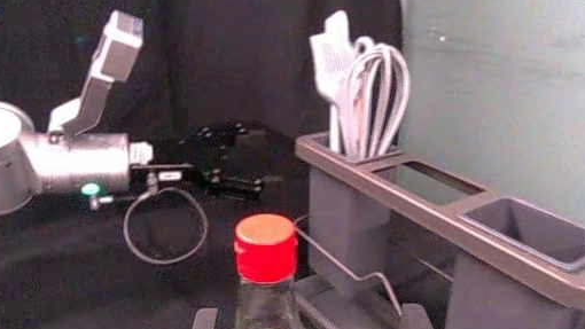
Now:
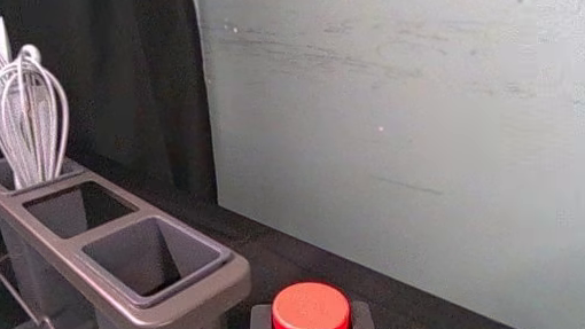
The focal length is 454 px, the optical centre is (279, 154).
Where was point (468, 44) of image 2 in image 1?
out of view
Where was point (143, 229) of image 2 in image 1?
[498, 208]
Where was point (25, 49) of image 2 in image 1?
[361, 40]
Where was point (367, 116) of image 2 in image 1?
out of view
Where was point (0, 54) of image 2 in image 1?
[347, 43]
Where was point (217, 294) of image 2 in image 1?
out of view
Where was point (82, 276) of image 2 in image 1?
[483, 238]
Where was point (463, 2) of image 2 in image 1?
out of view
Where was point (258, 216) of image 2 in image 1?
hidden
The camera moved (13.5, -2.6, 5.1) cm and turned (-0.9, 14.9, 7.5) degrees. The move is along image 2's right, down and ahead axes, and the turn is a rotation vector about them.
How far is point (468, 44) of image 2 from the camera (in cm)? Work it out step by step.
Match in image 1: out of view, so can't triangulate
Depth ≈ 61.8 cm
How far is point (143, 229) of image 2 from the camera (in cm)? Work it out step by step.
Match in image 1: (498, 208)
Lens distortion: small
With the camera's turn undone = (498, 208) rotated by (0.9, -14.9, -7.5) degrees = (370, 177)
Disparity in x = 370 - 143 = 227 px
Pixels from centre = 370 - 279 = 91 px
Depth = (focal length × move right - pixels from centre × move ahead) / disparity = (454 × 13.5 - 91 × 5.1) / 227 = (6129 - 464.1) / 227 = 5664.9 / 227 = 25.0 cm
